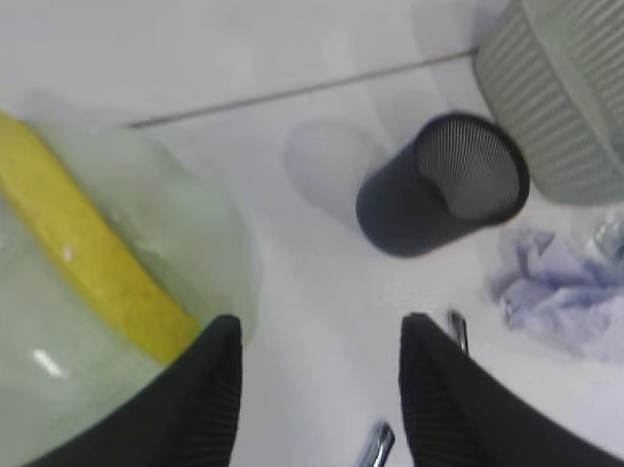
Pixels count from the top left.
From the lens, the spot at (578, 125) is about 38 cm away.
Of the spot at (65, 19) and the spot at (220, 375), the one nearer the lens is the spot at (220, 375).
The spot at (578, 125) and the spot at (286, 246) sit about 24 cm from each other.
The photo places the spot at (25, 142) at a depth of 29 cm.
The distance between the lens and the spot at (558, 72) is 38 cm.
